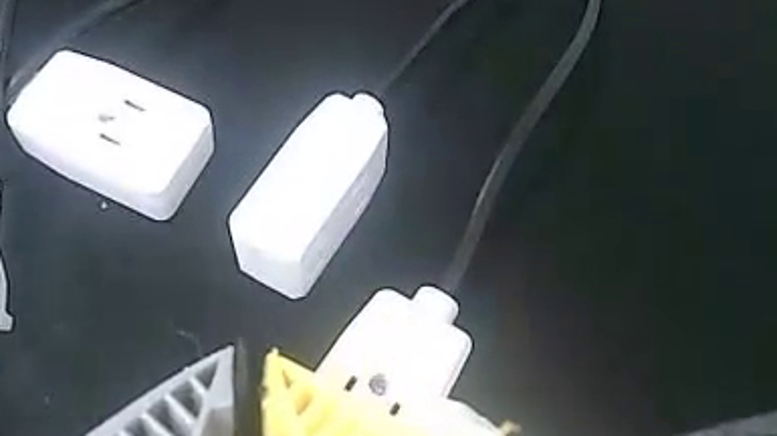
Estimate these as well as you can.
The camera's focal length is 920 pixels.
Edge to edge, the socket block near 114,130 spans 1.3 inches.
The actual length of the socket block near 114,130 is close to 2.1 inches.
